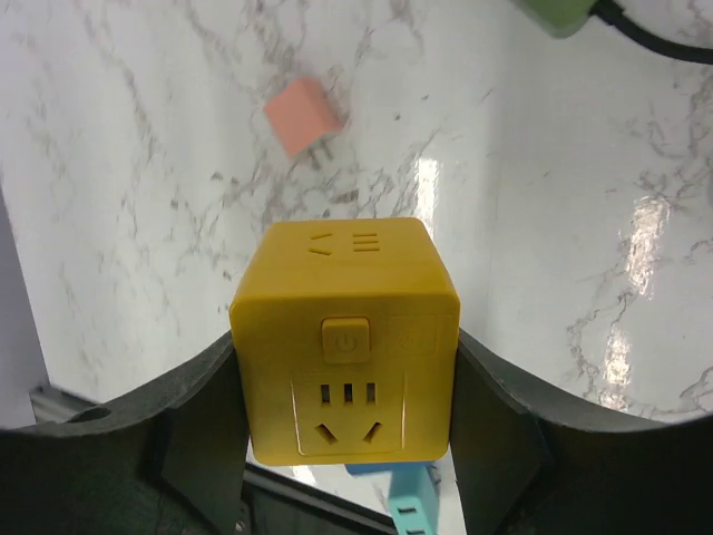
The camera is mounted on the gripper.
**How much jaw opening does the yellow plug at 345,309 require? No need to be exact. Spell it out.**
Fifty-eight millimetres.

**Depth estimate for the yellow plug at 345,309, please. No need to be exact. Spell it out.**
One hundred nine millimetres.

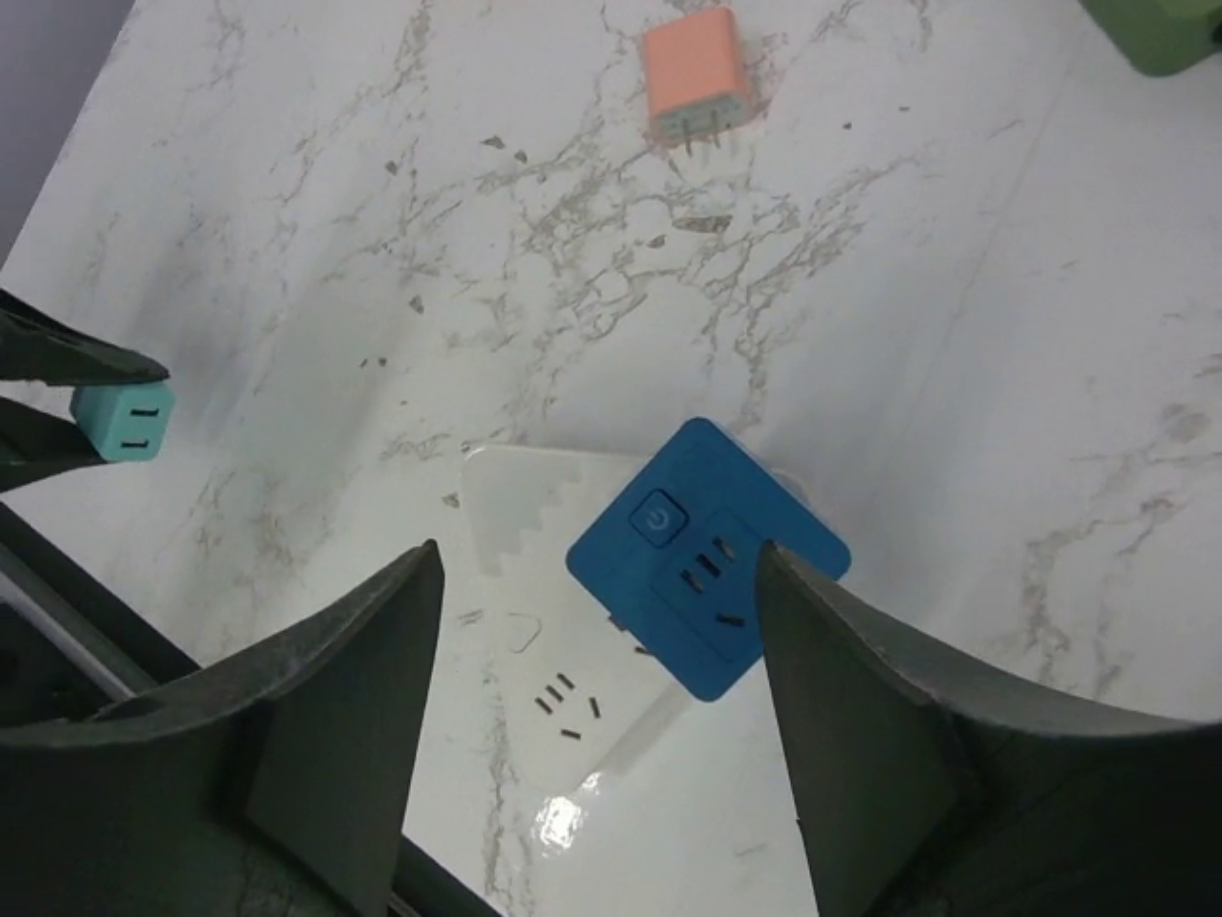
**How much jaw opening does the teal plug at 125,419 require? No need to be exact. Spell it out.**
Forty millimetres.

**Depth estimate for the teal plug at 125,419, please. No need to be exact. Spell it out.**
Three hundred forty-five millimetres.

